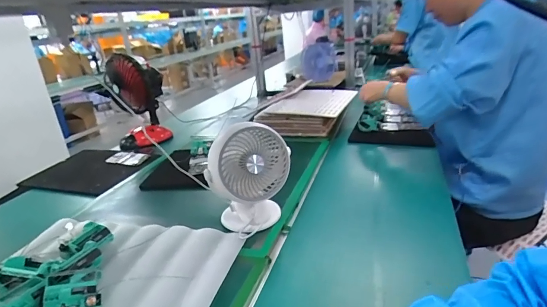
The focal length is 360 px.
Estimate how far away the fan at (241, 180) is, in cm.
63.8
